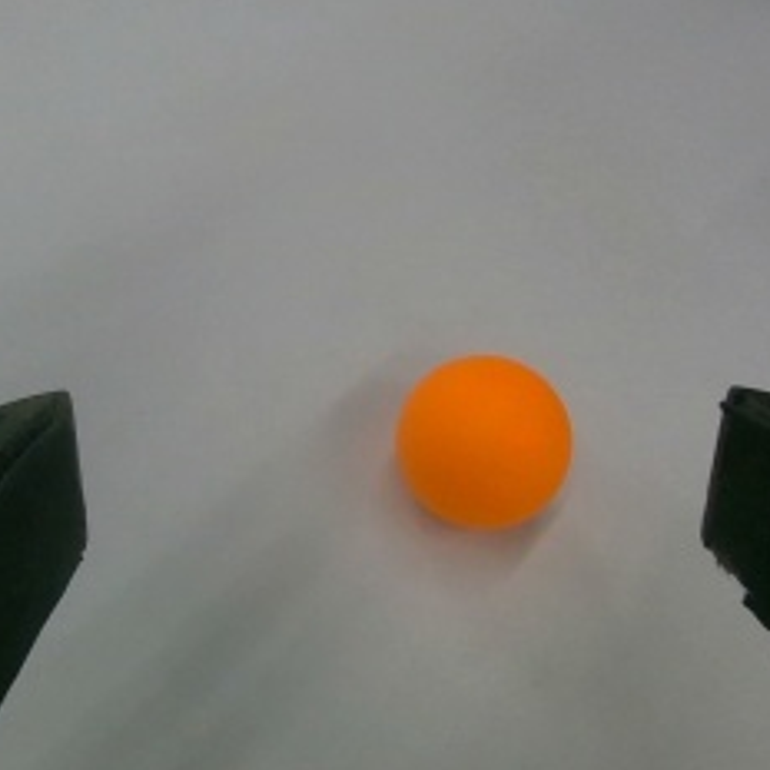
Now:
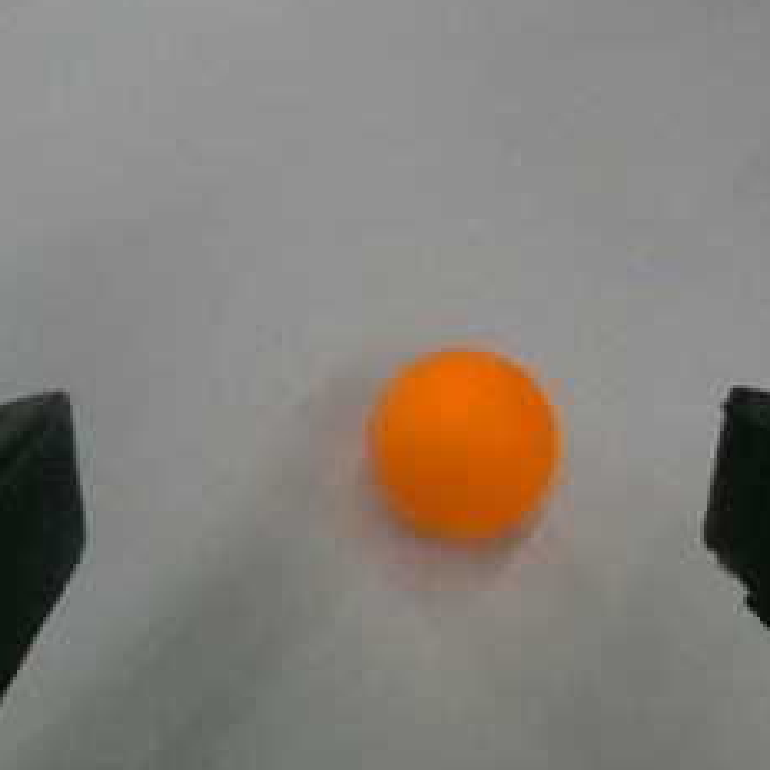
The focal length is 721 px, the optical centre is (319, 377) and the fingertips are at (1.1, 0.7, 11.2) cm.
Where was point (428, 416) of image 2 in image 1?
[453, 417]
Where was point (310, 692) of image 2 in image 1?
[332, 676]
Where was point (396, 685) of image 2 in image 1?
[416, 669]
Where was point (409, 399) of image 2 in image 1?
[434, 403]
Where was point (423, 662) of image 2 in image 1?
[442, 647]
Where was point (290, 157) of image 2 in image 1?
[309, 174]
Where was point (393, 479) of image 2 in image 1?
[419, 477]
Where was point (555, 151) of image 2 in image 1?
[568, 170]
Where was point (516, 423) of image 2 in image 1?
[533, 424]
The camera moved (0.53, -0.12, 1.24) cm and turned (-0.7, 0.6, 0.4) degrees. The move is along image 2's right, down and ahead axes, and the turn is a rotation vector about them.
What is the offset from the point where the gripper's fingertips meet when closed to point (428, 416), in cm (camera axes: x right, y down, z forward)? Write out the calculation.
In image 1: (453, 417)
Lens distortion: small
With the camera's turn undone = (453, 417) rotated by (0.7, -0.6, -0.4) degrees = (445, 407)
Disparity in x = 445 - 428 = 17 px
Pixels from centre = 445 - 319 = 126 px
Depth = (focal length * move right - pixels from centre * move ahead) / disparity = (721 * 0.53 - 126 * 1.24) / 17 = (382.13 - 156.24) / 17 = 225.89 / 17 = 13.3 cm
Right of the camera = (x - centre x) * depth / focal length = (428 - 319) * 13.3 / 721 = 2.0 cm
Down from the camera = (y - centre y) * depth / focal length = (416 - 377) * 13.3 / 721 = 0.7 cm
From the fingertips = (right, down, depth) - fingertips = (2.0, 0.7, 13.3) - (1.1, 0.7, 11.2) = (0.9, 0.0, 2.1) cm
Between the fingers? no
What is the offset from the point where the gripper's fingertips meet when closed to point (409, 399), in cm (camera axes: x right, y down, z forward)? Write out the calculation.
In image 1: (434, 403)
Lens distortion: small
With the camera's turn undone = (434, 403) rotated by (0.7, -0.6, -0.4) degrees = (426, 393)
Disparity in x = 426 - 409 = 17 px
Pixels from centre = 426 - 319 = 107 px
Depth = (focal length * move right - pixels from centre * move ahead) / disparity = (721 * 0.53 - 107 * 1.24) / 17 = (382.13 - 132.68) / 17 = 249.45 / 17 = 14.7 cm
Right of the camera = (x - centre x) * depth / focal length = (409 - 319) * 14.7 / 721 = 1.8 cm
Down from the camera = (y - centre y) * depth / focal length = (399 - 377) * 14.7 / 721 = 0.4 cm
From the fingertips = (right, down, depth) - fingertips = (1.8, 0.4, 14.7) - (1.1, 0.7, 11.2) = (0.7, -0.3, 3.5) cm
Between the fingers? no
